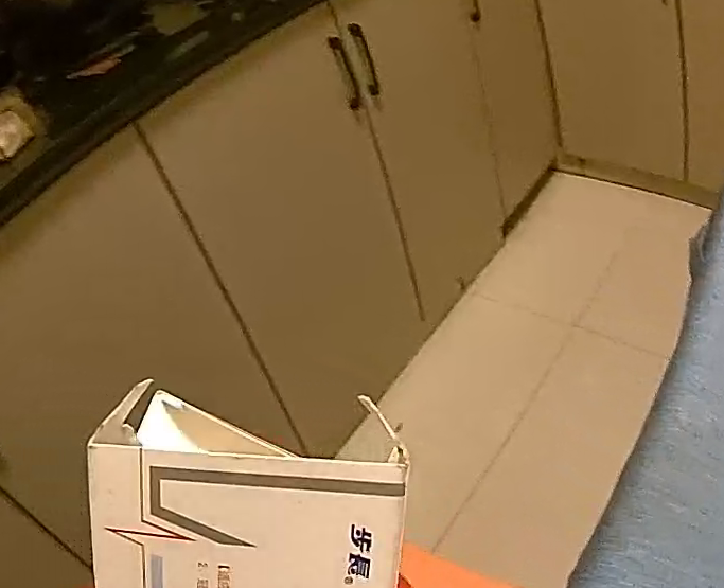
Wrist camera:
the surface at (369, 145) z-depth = 107.5 cm
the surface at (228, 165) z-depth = 84.0 cm
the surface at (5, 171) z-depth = 60.9 cm
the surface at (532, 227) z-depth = 162.7 cm
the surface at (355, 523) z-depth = 9.1 cm
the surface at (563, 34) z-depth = 150.7 cm
